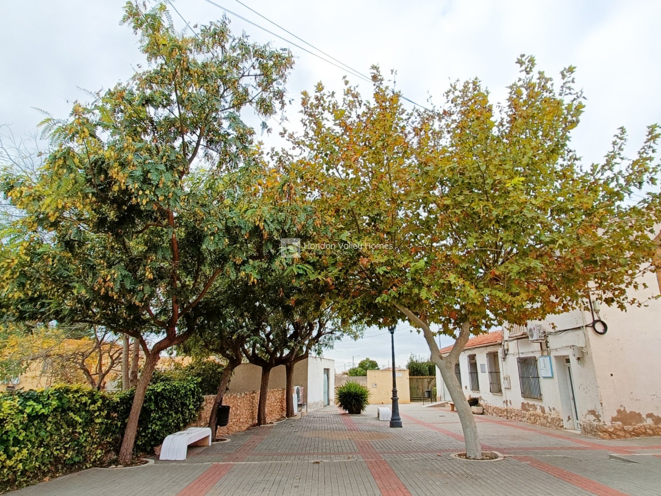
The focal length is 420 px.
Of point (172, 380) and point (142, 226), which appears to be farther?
point (172, 380)

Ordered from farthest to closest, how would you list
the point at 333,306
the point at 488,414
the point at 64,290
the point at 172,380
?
the point at 488,414 → the point at 172,380 → the point at 333,306 → the point at 64,290

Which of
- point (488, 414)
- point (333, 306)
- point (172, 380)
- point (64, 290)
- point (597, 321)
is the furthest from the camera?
point (488, 414)

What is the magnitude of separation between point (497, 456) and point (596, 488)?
8.42ft

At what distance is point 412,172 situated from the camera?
835 centimetres

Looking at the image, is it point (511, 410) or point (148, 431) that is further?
point (511, 410)

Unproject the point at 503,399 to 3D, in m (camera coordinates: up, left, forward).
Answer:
(-6.28, -7.19, 17.09)

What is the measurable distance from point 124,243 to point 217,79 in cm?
375

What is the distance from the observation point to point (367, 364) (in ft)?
165

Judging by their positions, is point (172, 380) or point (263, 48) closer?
point (263, 48)

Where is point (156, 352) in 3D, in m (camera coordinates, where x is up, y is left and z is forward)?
(-2.27, 3.79, 9.11)

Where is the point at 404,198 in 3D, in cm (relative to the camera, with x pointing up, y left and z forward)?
(98, -146, 819)

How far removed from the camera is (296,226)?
8324 mm

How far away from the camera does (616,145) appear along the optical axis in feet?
27.0

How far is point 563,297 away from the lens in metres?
8.17

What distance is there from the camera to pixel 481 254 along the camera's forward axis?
8.26 meters

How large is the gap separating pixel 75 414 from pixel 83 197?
4.14 meters

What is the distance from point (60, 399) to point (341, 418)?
46.2ft

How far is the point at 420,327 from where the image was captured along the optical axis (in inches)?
370

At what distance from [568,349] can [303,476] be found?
9.27 m

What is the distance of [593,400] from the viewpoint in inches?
453

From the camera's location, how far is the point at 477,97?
27.3 ft

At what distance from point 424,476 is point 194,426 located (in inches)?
308
